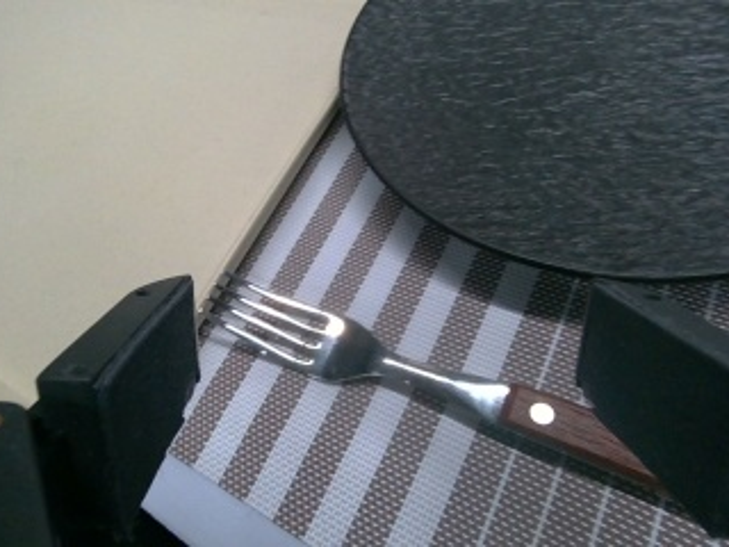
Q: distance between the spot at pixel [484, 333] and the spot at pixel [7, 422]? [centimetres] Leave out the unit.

14.3

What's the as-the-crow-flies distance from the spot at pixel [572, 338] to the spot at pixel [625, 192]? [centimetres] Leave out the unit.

5.4

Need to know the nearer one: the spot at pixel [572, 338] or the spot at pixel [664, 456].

spot at pixel [664, 456]

